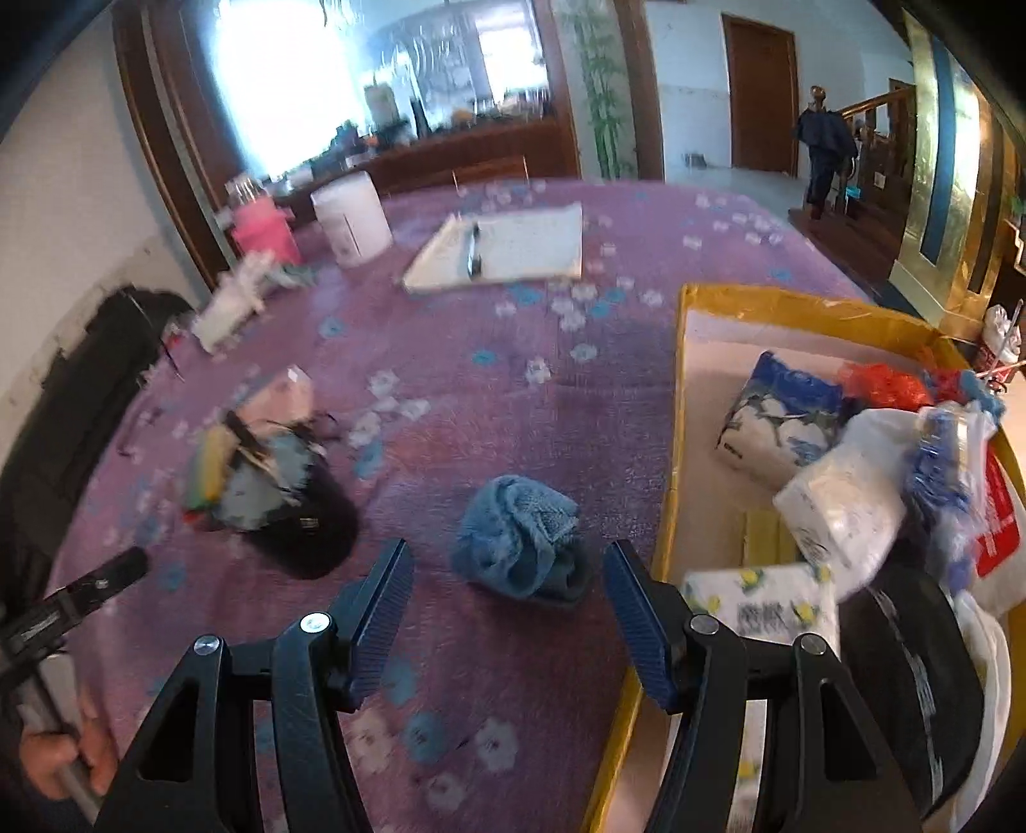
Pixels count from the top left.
Operator: Tell which is farther away: the blue flower seen at column 425, row 733 or the yellow tray.
Robot: Between the blue flower seen at column 425, row 733 and the yellow tray, the greater distance from the camera belongs to the yellow tray.
Operator: how wide the blue rag seen at column 518, row 544 is?
Robot: The real-world width of the blue rag seen at column 518, row 544 is close to 5.3 cm.
Operator: How far would I have to move to get from the yellow tray seen at column 821, row 316 to the blue rag seen at column 518, row 544 in a straight line?
Robot: The 3D distance between the yellow tray seen at column 821, row 316 and the blue rag seen at column 518, row 544 comes to 24.1 cm.
